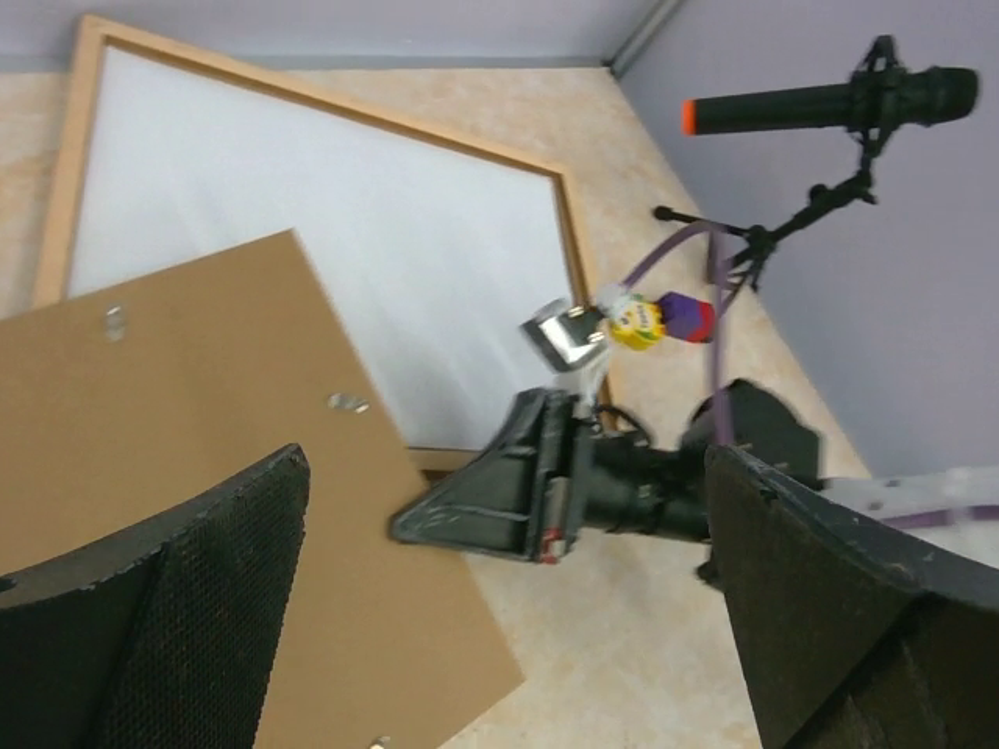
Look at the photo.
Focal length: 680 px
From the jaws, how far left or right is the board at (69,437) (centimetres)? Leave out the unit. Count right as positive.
-21.7
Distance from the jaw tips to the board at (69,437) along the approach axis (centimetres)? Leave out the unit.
10.7
